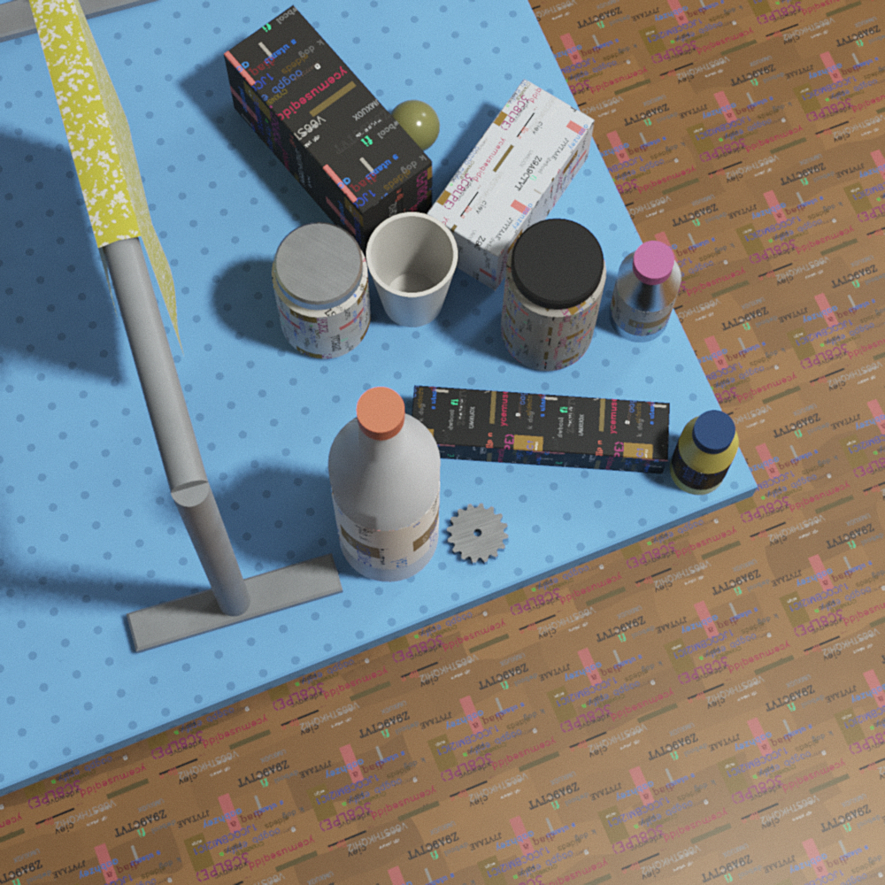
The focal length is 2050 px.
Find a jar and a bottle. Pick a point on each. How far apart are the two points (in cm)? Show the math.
Jar: at (552, 294), depth ≈ 146.6 cm
Bottle: at (704, 452), depth ≈ 149.3 cm
Gap in the image plane ≈ 16.0 cm
Depth gap = 149.3 − 146.6 = 2.7 cm
Total distance = √(gap in the image plane² + depth gap²) = √(16.0² + 2.7²) = 16.2 cm
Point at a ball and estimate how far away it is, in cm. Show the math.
Pixel: (418, 121)
Edge pixels: (403, 101), (437, 139)
Size in the image = √((437 − 403)² + (139 − 101)²) = 51 px
Real size ≈ 4.0 cm
Depth = focal length × real size ÷ size in the image = 2050 × 4.0 ÷ 51 = 160.8 cm
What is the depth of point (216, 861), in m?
2.40
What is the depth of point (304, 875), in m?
2.40
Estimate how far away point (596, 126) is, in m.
2.69
